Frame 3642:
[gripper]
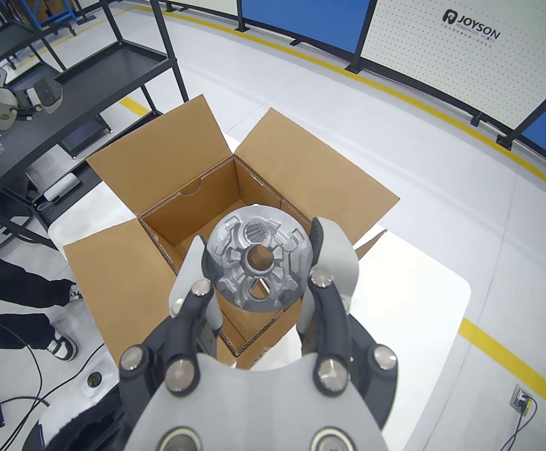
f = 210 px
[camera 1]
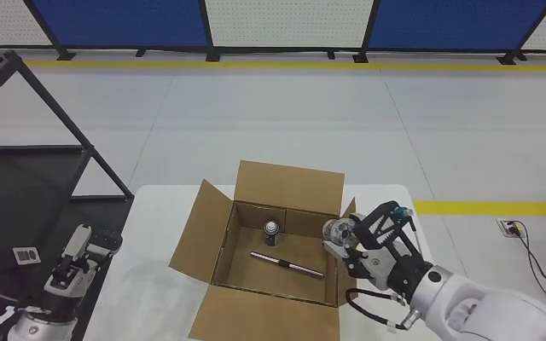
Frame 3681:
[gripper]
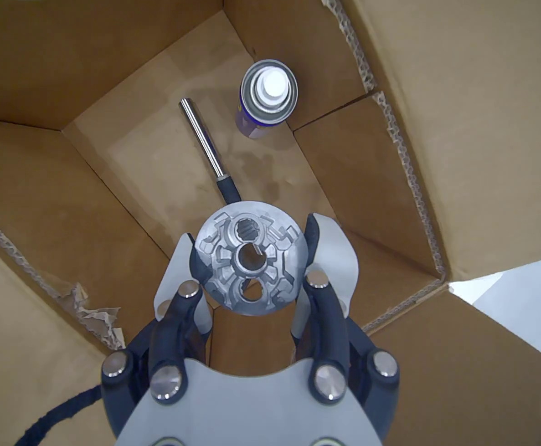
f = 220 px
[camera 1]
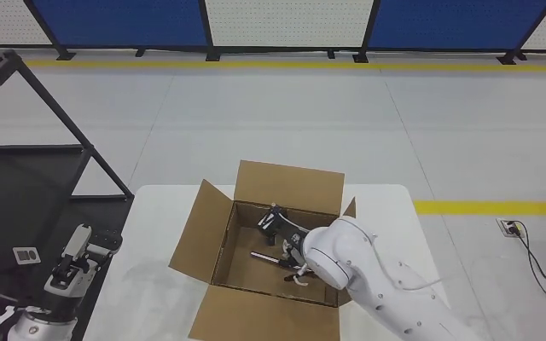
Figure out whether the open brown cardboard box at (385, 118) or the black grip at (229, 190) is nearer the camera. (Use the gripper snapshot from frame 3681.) the open brown cardboard box
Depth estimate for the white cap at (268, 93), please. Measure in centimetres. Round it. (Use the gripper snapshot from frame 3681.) 15 cm
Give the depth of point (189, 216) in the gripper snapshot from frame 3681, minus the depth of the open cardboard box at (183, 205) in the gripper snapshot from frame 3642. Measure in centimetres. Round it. -17 cm
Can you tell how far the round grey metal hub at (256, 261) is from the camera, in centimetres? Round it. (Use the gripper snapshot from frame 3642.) 11 cm
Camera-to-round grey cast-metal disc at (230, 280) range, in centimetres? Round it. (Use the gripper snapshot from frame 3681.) 11 cm
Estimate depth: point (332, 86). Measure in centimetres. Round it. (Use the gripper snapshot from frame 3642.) 185 cm
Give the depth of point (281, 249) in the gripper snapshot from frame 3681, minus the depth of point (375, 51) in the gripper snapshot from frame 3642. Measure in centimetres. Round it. -161 cm
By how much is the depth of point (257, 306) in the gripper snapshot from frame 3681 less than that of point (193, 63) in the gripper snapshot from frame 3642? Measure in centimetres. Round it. 196 cm
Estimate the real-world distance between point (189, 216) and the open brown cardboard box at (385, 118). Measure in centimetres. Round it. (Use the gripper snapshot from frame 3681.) 23 cm
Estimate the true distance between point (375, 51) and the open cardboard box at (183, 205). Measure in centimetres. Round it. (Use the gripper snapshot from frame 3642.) 231 cm
